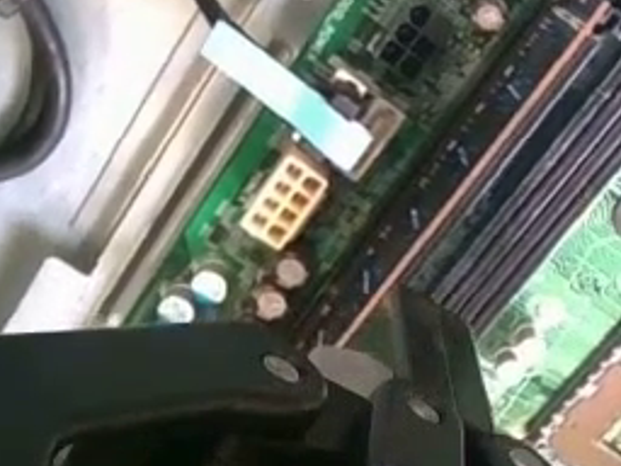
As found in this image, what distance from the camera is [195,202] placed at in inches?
8.62

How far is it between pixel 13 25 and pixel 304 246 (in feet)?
0.255

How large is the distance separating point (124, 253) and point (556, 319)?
0.334 feet

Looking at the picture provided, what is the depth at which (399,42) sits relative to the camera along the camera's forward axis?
0.615ft

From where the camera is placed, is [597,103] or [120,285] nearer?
[597,103]

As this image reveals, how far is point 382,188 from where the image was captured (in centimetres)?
20.6

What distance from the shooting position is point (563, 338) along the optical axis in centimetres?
22.1

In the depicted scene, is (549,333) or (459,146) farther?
(549,333)

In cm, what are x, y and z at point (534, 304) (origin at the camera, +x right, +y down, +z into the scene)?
(5.2, 1.7, 21.9)

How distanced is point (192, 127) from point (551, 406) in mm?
107

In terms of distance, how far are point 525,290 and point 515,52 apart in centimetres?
5.6

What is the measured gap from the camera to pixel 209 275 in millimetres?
209

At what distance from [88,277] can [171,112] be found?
1.66 inches

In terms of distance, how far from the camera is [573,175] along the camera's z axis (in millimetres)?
202

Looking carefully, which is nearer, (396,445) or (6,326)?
(396,445)

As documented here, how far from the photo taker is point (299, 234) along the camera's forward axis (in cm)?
20.5

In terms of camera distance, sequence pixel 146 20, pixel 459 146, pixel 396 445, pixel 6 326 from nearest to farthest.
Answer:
pixel 396 445 < pixel 459 146 < pixel 146 20 < pixel 6 326

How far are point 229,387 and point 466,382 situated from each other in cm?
4.6

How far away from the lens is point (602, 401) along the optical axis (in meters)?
0.225

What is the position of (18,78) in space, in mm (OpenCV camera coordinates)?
(-63, -33, 221)

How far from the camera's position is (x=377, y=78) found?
7.91 inches

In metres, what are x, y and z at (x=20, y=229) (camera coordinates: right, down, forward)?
(-0.067, 0.000, 0.232)

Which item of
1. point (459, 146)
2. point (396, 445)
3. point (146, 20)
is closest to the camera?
point (396, 445)
